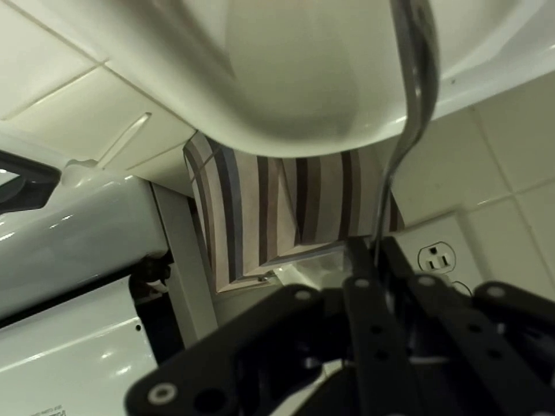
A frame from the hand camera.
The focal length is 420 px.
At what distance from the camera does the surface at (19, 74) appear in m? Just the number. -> 0.259
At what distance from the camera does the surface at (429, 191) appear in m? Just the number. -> 0.413
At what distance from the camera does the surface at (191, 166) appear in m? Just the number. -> 0.370
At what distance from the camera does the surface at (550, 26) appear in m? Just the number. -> 0.154
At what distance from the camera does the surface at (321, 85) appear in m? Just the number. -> 0.163
